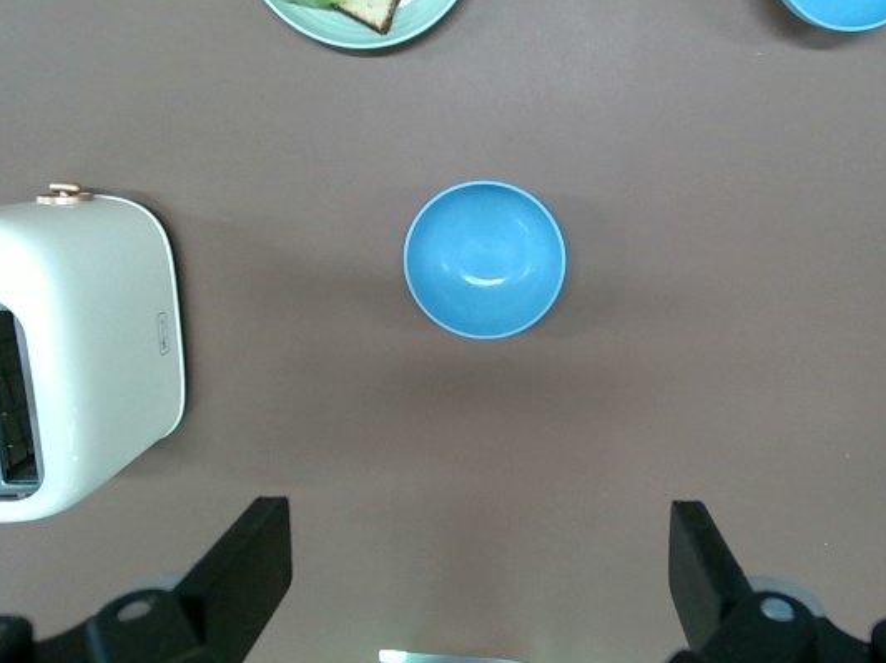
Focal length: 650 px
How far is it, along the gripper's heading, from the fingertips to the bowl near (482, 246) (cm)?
41.9
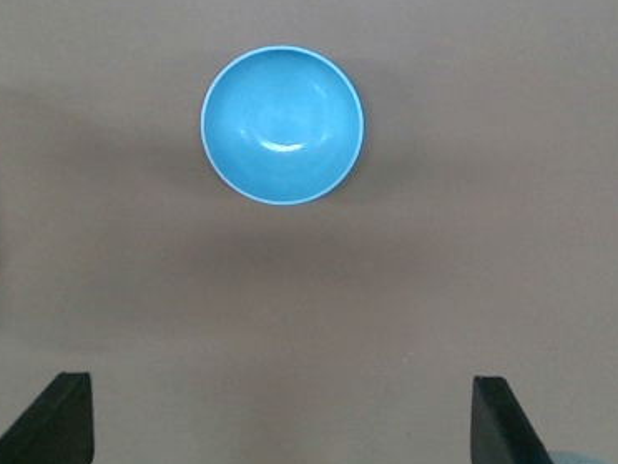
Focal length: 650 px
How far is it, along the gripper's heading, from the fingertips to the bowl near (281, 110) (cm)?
41.7
